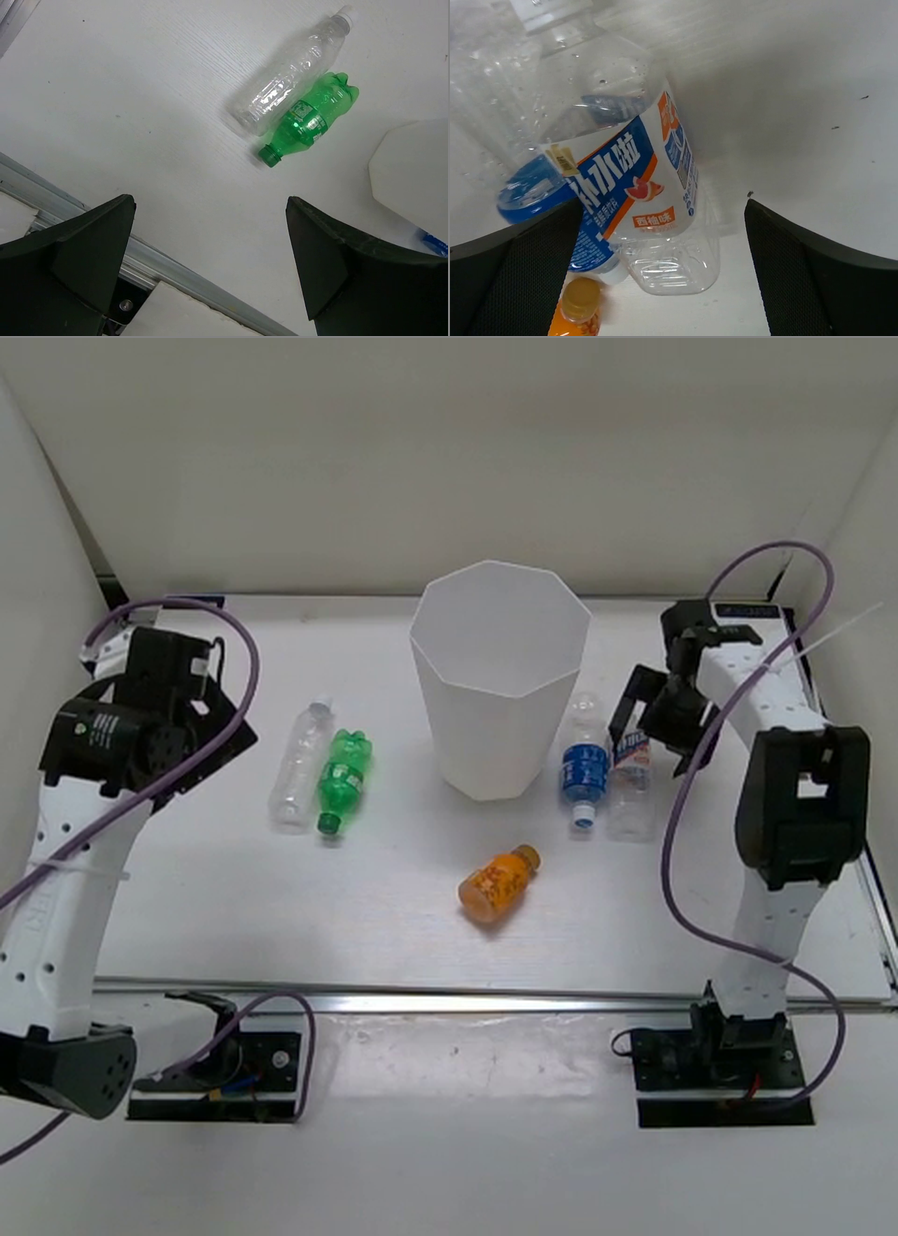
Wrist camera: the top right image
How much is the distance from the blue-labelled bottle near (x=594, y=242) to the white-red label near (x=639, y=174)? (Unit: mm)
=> That's roughly 75mm.
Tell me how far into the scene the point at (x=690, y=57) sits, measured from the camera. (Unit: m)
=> The depth is 0.152m.
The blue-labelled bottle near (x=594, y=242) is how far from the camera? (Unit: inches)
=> Estimated at 6.9in.
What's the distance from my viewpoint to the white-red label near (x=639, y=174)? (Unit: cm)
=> Looks like 12.5cm.
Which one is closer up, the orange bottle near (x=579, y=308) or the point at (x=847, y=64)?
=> Going with the point at (x=847, y=64).
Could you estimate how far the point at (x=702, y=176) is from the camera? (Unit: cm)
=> Close to 20.4cm.
